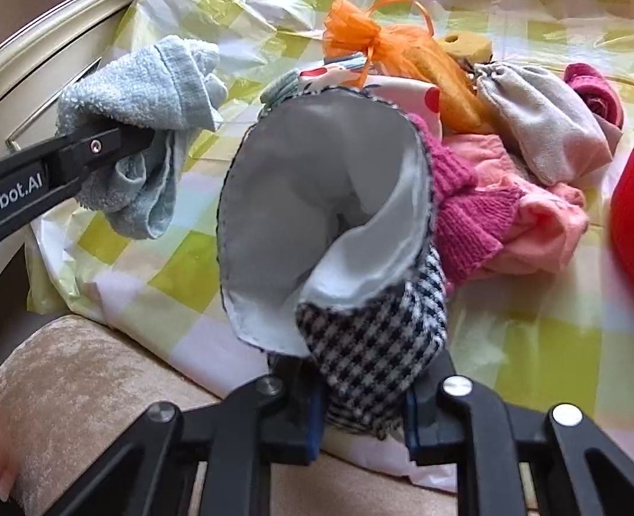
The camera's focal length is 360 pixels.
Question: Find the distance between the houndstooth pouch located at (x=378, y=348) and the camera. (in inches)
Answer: about 3 inches

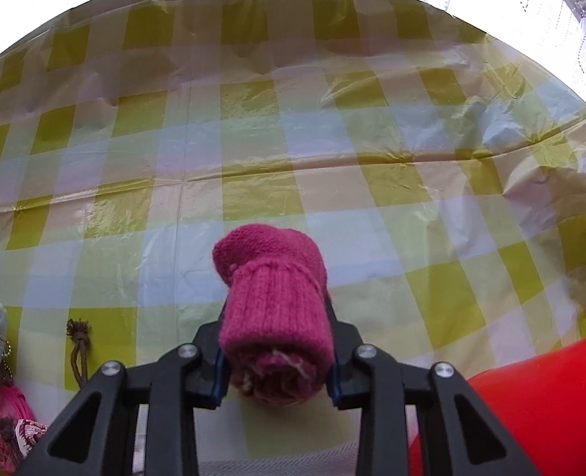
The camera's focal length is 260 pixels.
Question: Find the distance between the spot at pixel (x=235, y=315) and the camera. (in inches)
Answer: about 3 inches

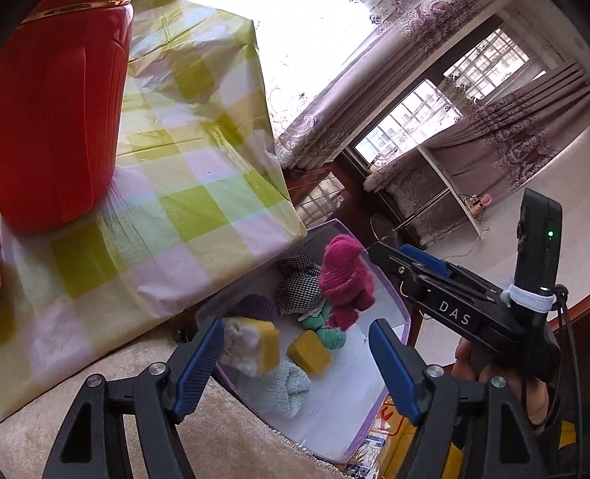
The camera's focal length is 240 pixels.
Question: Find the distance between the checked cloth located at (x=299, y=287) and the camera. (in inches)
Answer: about 15 inches

